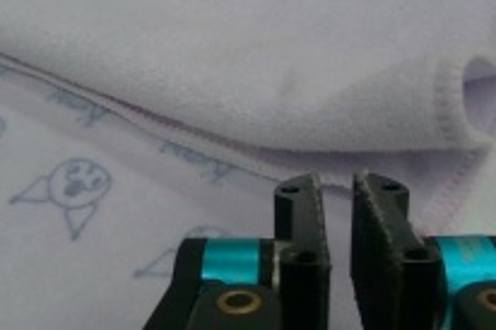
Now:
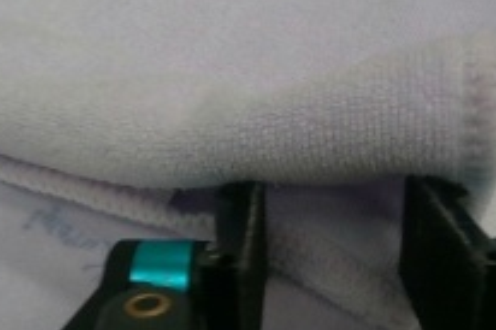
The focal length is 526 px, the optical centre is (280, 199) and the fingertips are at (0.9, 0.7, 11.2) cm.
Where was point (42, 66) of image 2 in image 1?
[173, 45]
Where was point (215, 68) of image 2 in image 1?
[291, 43]
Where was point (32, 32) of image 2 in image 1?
[164, 22]
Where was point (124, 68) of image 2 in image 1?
[225, 42]
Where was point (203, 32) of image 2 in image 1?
[285, 17]
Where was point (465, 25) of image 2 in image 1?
[490, 1]
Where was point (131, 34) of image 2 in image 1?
[232, 21]
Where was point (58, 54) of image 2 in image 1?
[184, 36]
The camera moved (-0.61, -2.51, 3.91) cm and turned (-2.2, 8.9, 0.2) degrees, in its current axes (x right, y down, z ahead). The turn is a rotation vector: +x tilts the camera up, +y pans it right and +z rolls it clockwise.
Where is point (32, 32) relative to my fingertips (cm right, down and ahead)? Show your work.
In image 1: (164, 22)
Lens distortion: small
With the camera's turn undone = (164, 22) rotated by (2.2, -8.9, -0.2) degrees = (71, -10)
Disparity in y = -10 - 32 = -42 px
Pixels from centre = -10 - 199 = -209 px
Depth = (focal length * move down - pixels from centre * move ahead) / disparity = (526 * (-2.51) - (-209) * 3.91) / (-42) = (-1320.26 - (-817.19)) / (-42) = -503.07 / (-42) = 12.0 cm
Right of the camera = (x - centre x) * depth / focal length = (32 - 280) * 12.0 / 526 = -5.7 cm
Down from the camera = (y - centre y) * depth / focal length = (32 - 199) * 12.0 / 526 = -3.8 cm
From the fingertips = (right, down, depth) - fingertips = (-5.7, -3.8, 12.0) - (0.9, 0.7, 11.2) = (-6.6, -4.5, 0.8) cm
Would closing now pinch that exact spot? no
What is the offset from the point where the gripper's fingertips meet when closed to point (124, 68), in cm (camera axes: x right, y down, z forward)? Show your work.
In image 1: (225, 42)
Lens distortion: small
With the camera's turn undone = (225, 42) rotated by (2.2, -8.9, -0.2) degrees = (138, 15)
Disparity in y = 15 - 68 = -53 px
Pixels from centre = 15 - 199 = -184 px
Depth = (focal length * move down - pixels from centre * move ahead) / disparity = (526 * (-2.51) - (-184) * 3.91) / (-53) = (-1320.26 - (-719.44)) / (-53) = -600.82 / (-53) = 11.3 cm
Right of the camera = (x - centre x) * depth / focal length = (124 - 280) * 11.3 / 526 = -3.4 cm
Down from the camera = (y - centre y) * depth / focal length = (68 - 199) * 11.3 / 526 = -2.8 cm
From the fingertips = (right, down, depth) - fingertips = (-3.4, -2.8, 11.3) - (0.9, 0.7, 11.2) = (-4.3, -3.5, 0.1) cm
Would closing now pinch that exact spot? no
